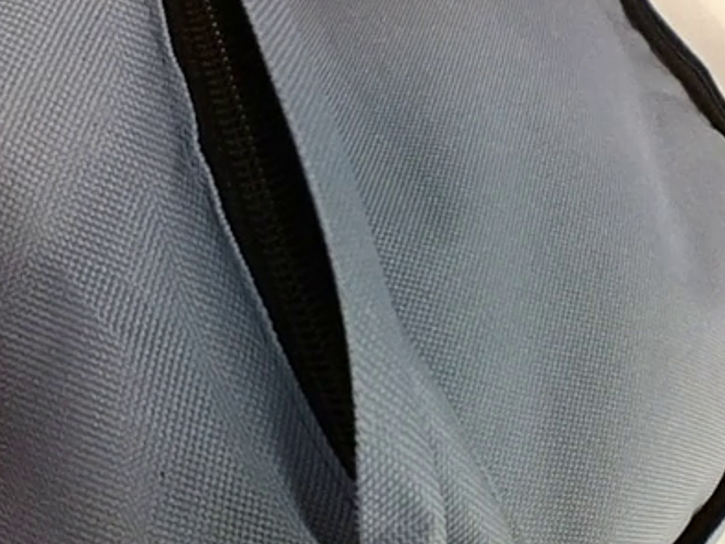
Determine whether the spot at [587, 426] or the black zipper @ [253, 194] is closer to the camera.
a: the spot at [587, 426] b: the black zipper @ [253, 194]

b

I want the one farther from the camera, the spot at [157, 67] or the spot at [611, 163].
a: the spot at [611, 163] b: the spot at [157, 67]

a

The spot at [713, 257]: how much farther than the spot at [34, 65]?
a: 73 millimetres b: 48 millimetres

a

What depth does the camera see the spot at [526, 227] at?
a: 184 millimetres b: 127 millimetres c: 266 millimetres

b

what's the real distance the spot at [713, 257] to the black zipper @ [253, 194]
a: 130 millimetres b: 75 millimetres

a

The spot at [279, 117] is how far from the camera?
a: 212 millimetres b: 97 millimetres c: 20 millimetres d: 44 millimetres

b

